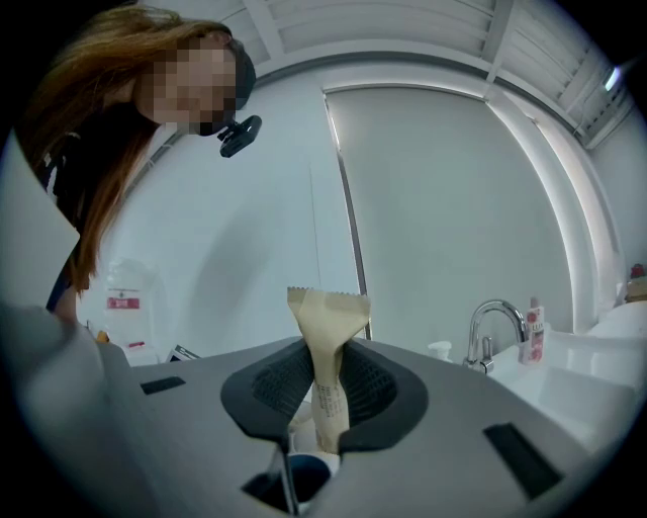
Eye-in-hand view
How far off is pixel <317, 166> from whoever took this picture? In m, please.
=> about 0.548 meters
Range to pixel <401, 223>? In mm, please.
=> about 584 millimeters
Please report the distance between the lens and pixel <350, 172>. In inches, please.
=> about 26.6 inches
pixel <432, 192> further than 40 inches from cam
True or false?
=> false
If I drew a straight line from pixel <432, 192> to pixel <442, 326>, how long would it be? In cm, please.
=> about 58.1 centimeters
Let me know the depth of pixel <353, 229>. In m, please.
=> about 0.630 meters
